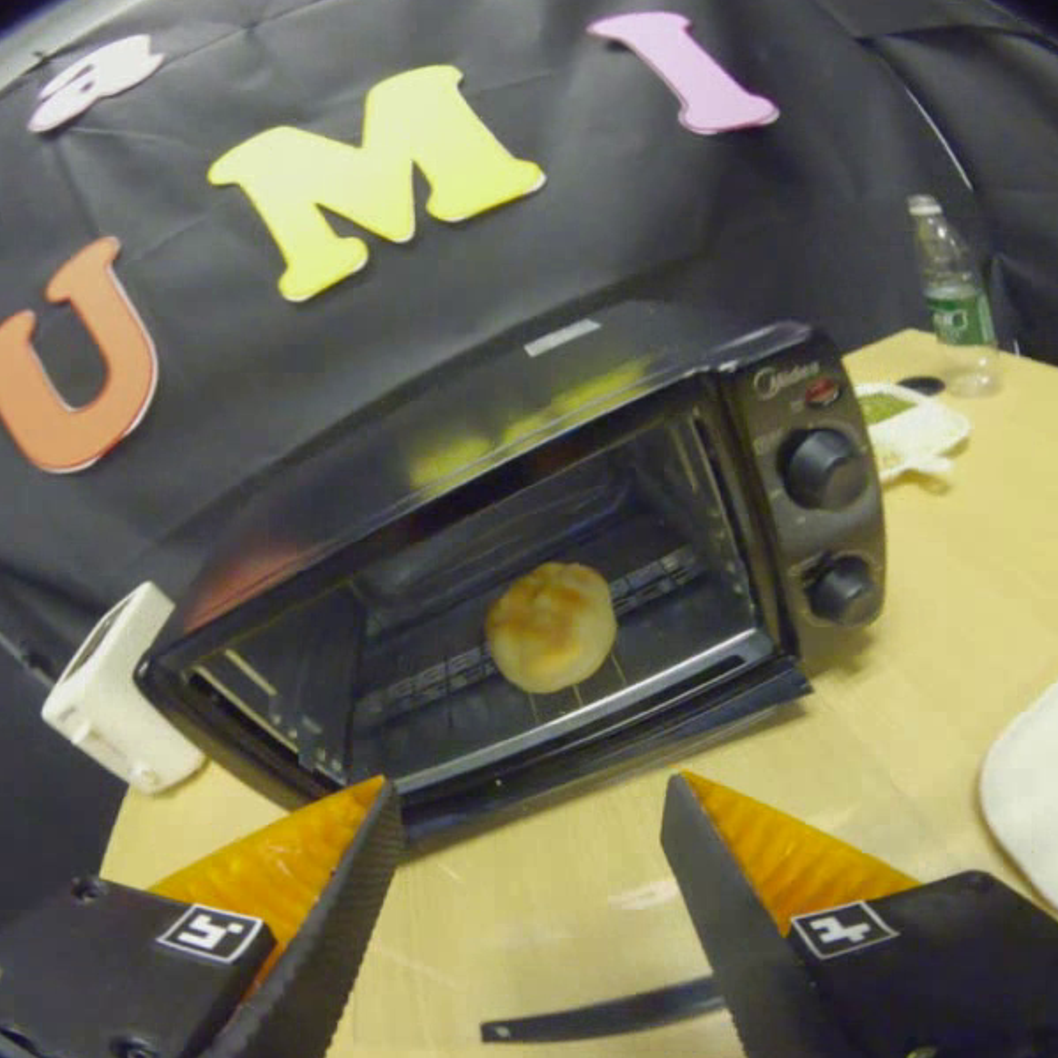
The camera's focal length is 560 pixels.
1. How wide is the bun, for grasping purposes?
~78 millimeters
2. How far is the bun at pixel [550, 624] to the bottle at pixel [951, 276]?
~494 millimeters
